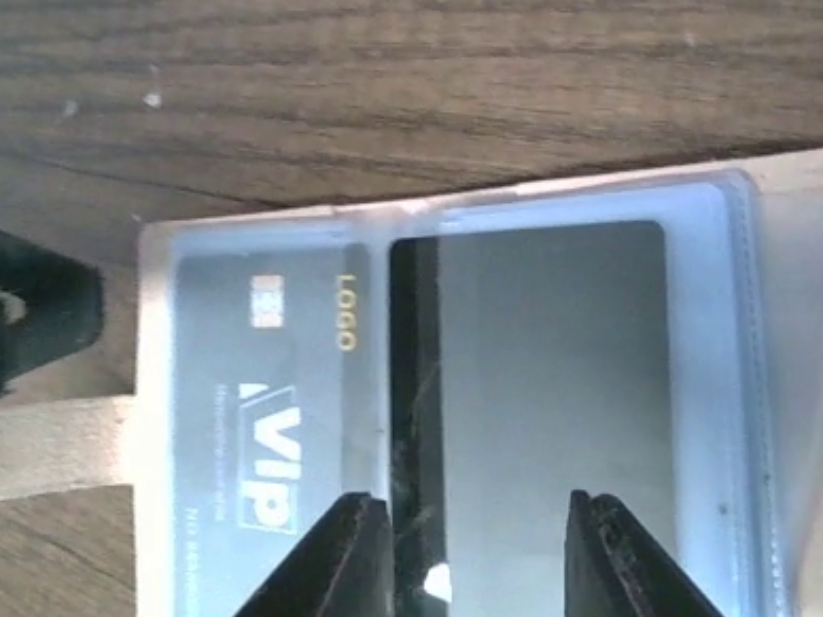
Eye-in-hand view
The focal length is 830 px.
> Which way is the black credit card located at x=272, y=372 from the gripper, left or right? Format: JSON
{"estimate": "left"}
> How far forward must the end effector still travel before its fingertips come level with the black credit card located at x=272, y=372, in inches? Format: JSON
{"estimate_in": 2.9}
